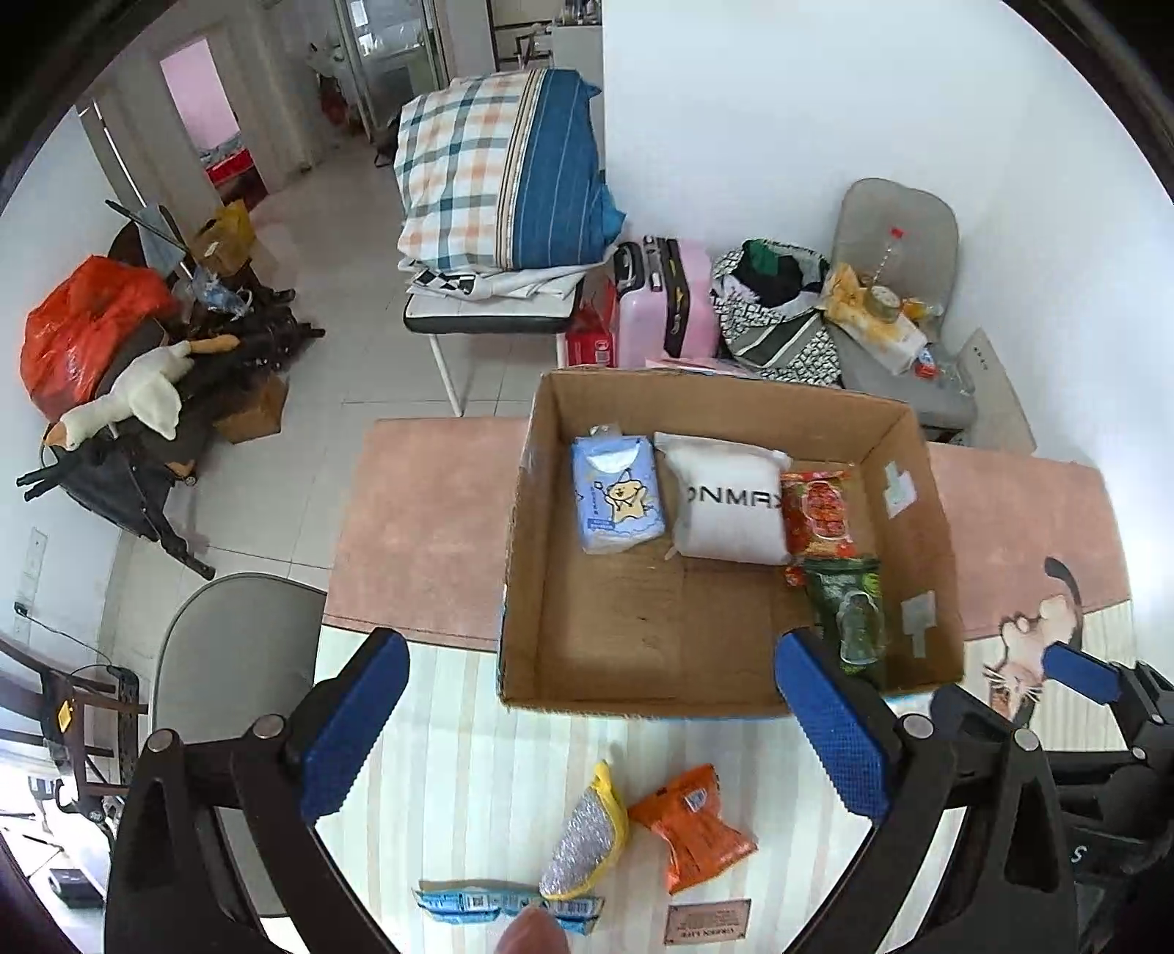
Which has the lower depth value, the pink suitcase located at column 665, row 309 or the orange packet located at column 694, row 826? the orange packet
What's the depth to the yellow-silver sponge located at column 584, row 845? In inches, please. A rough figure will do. 11 in
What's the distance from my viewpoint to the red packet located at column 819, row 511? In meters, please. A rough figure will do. 0.37 m
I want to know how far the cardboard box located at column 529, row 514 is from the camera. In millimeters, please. 332 mm
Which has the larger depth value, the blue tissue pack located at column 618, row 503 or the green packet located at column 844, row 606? the blue tissue pack
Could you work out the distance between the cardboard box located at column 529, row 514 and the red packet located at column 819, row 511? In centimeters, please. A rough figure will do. 25 cm
